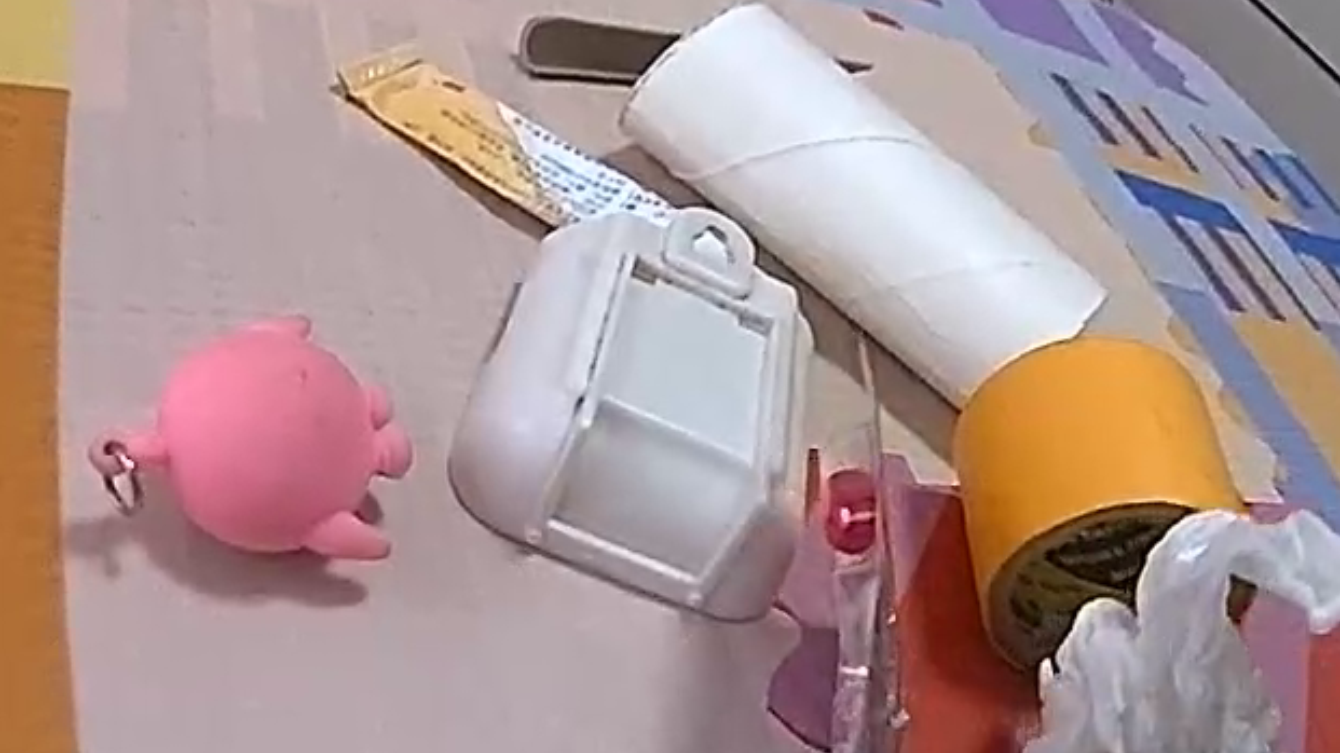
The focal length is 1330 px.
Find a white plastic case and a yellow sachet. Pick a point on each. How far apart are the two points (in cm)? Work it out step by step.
White plastic case: pixel (631, 421), depth ≈ 18.5 cm
Yellow sachet: pixel (439, 117), depth ≈ 24.0 cm
Gap in the image plane ≈ 7.9 cm
Depth gap = 24.0 − 18.5 = 5.5 cm
Straight-line distance = √(gap in the image plane² + depth gap²) = √(7.9² + 5.5²) = 9.6 cm
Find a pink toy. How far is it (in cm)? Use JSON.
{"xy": [268, 445], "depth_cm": 15.1}
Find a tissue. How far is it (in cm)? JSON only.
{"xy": [1161, 702], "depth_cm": 16.9}
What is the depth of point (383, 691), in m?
0.16
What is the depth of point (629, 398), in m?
0.19
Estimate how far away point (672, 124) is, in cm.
25.2
